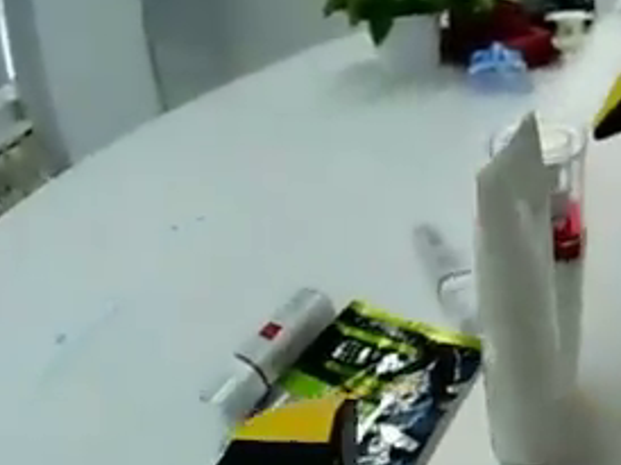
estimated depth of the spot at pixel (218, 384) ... 30.6 cm
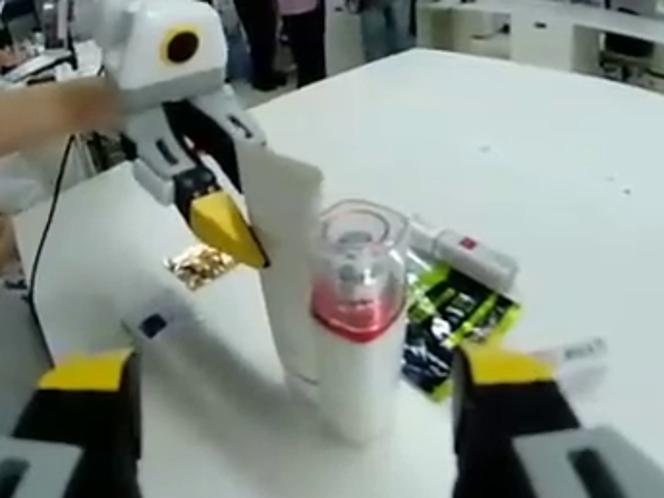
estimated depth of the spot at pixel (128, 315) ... 35.3 cm
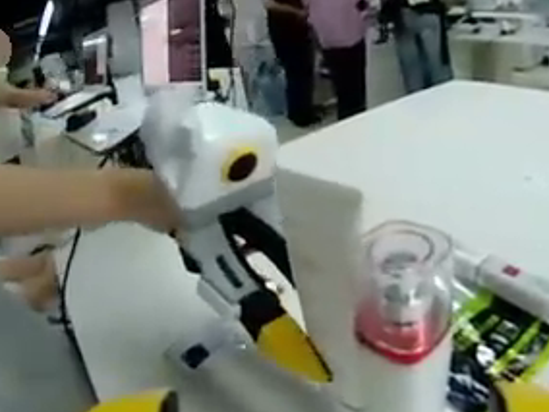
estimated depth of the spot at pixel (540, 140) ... 60.8 cm
